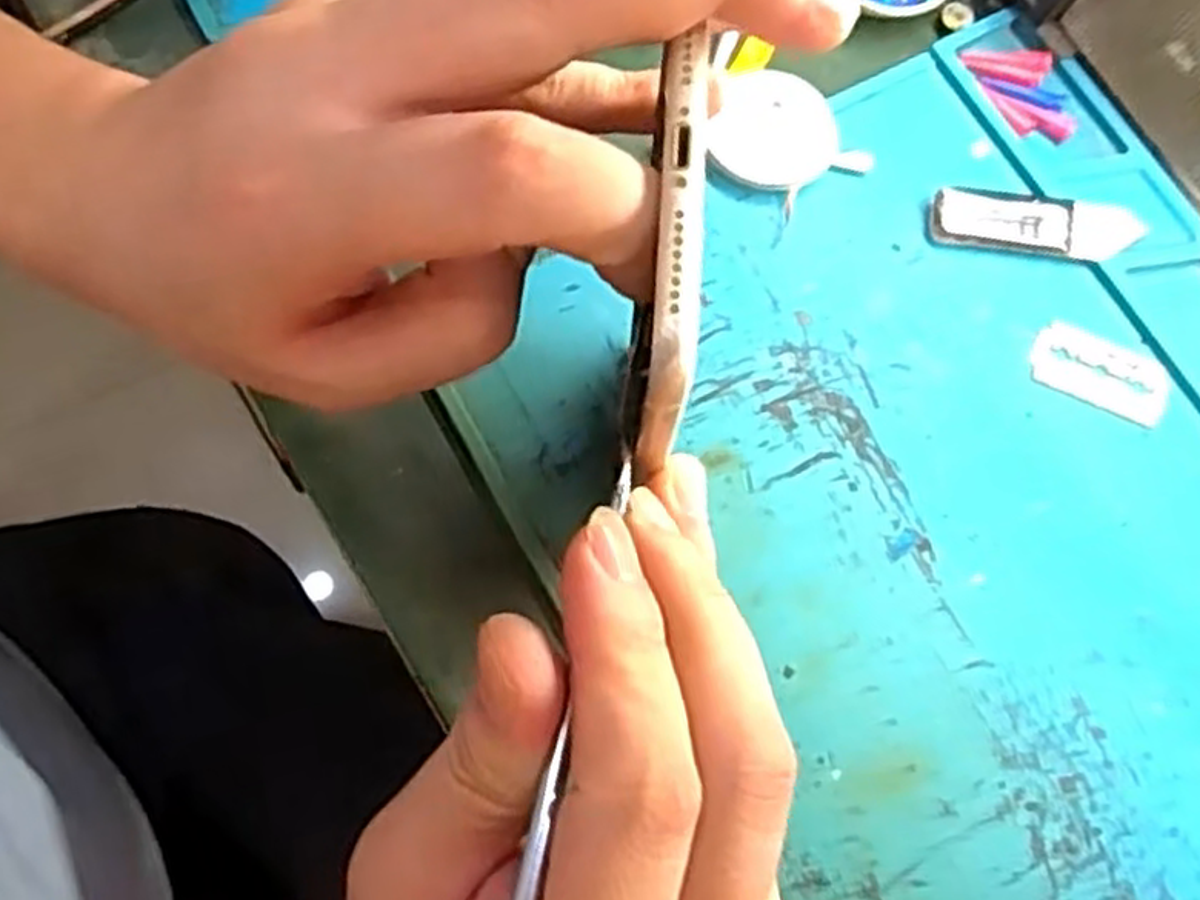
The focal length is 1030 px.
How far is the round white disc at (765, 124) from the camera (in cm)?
33.9
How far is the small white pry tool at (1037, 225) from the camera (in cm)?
33.3
